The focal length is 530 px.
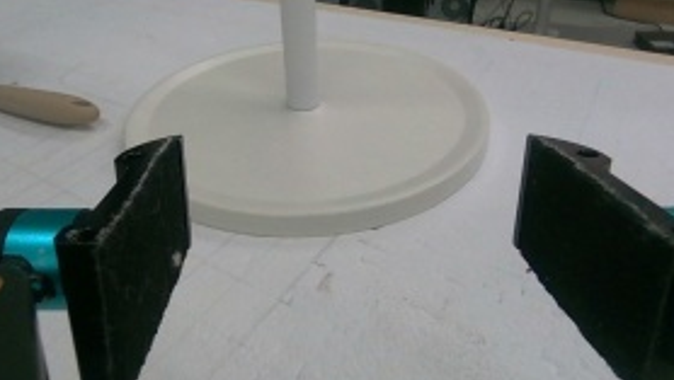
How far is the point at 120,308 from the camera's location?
71 mm

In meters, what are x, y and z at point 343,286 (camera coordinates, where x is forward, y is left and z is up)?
(0.208, -0.002, -0.037)

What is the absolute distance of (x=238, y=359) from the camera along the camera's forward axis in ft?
0.596

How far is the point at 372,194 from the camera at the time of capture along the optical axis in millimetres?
238

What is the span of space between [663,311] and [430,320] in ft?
0.422

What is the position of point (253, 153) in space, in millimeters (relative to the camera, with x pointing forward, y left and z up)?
(266, 43, 19)

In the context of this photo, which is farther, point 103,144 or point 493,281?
point 103,144

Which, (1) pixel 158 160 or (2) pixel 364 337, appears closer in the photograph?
(1) pixel 158 160

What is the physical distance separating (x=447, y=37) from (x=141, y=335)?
1.278 ft

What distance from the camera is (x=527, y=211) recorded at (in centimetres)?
10.6

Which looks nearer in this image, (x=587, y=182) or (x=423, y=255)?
(x=587, y=182)

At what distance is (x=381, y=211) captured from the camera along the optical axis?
0.767 feet

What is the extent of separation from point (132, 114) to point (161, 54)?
0.129 m

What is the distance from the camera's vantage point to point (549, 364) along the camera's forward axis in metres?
0.181

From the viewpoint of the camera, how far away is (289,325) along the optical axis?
0.193 meters

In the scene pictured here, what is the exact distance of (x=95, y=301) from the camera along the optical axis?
0.067 metres

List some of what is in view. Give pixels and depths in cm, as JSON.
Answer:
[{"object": "spatula", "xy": [20, 102], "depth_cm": 31.5}]

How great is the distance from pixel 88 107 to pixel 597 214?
296 millimetres
